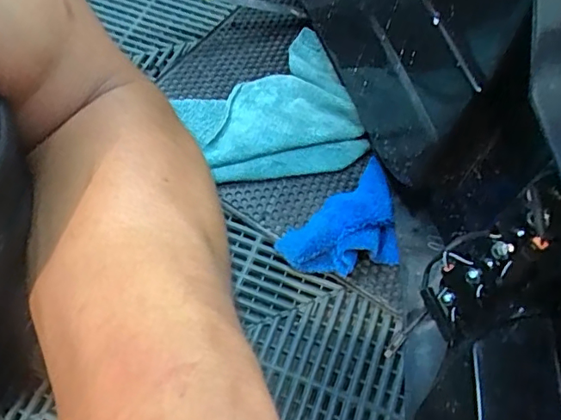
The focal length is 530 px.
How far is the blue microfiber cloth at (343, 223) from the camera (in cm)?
56.1
